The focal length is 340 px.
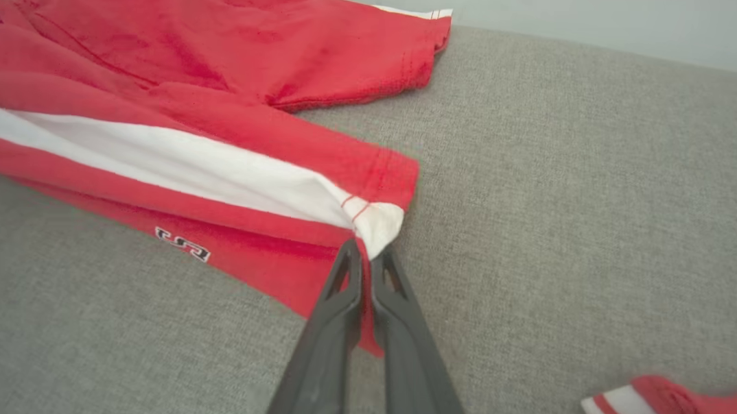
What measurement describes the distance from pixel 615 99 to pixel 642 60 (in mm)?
63

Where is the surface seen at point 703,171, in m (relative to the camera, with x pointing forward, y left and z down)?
(0.159, -0.168, -0.018)

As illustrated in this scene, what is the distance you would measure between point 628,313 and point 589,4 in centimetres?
34.6

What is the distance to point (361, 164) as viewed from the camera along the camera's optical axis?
0.499 ft

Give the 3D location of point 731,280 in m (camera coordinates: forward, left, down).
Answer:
(0.127, -0.149, 0.030)

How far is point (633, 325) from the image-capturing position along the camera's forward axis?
0.12m

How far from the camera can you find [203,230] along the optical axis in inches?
5.91

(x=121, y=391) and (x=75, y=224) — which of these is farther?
(x=75, y=224)

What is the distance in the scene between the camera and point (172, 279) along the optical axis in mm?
144

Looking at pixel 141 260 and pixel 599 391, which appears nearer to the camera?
pixel 599 391

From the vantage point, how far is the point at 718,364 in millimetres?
112

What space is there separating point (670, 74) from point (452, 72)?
147 mm

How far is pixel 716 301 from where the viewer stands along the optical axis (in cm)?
12.4

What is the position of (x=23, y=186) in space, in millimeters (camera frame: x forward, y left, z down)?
(179, 185, -11)

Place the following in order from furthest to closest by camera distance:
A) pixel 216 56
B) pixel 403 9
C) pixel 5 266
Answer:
pixel 403 9 > pixel 216 56 > pixel 5 266

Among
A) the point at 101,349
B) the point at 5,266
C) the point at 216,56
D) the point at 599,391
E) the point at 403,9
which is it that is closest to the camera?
the point at 599,391

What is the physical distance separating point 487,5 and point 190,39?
31.2 centimetres

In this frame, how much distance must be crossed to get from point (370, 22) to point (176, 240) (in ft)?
0.64

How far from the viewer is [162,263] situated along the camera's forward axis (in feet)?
0.48

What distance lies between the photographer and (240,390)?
12.1 centimetres

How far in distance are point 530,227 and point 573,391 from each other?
6.4 centimetres

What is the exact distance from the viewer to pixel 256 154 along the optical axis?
141mm
